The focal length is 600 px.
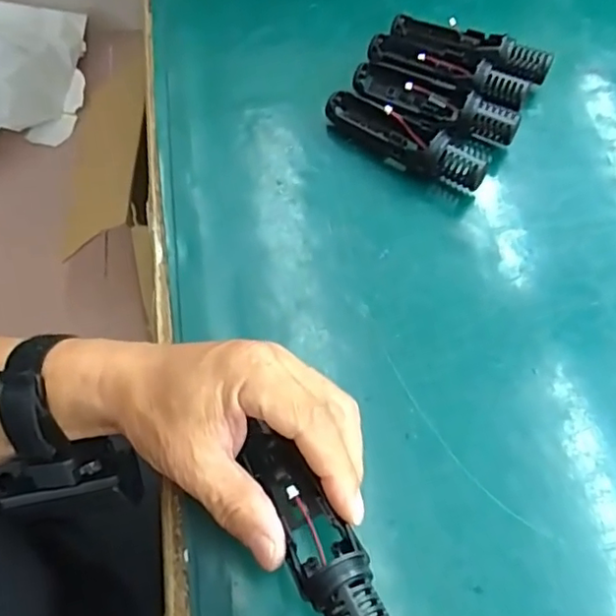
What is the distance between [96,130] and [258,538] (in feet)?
4.384

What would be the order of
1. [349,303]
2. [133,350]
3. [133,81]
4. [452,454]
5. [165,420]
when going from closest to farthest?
1. [165,420]
2. [133,350]
3. [452,454]
4. [349,303]
5. [133,81]

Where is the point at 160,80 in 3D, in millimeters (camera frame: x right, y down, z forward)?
(-116, -179, 476)

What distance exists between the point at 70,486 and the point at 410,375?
0.201 metres

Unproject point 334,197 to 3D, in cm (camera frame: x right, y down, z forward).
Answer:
(1.8, -7.8, 42.4)

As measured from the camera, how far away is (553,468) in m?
0.339

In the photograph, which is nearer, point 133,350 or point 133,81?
point 133,350

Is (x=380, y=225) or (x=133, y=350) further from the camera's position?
(x=380, y=225)

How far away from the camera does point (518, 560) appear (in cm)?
31.8

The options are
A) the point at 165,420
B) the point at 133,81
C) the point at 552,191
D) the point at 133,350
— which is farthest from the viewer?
the point at 133,81

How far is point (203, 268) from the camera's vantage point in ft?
1.290

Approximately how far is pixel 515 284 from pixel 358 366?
118 mm

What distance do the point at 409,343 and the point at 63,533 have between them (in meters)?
0.307

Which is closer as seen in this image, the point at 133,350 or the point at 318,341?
the point at 133,350

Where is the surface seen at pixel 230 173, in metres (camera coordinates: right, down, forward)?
(-0.055, -0.095, 0.428)

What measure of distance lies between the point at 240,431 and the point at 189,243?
0.531ft

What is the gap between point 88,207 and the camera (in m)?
1.394

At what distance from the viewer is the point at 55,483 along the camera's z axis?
1.056ft

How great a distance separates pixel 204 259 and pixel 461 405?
0.186m

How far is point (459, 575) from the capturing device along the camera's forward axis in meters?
0.314

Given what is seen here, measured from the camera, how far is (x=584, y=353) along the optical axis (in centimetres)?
37.0

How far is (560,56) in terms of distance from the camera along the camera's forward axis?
0.495 m

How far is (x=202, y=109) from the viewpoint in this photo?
1.521 feet
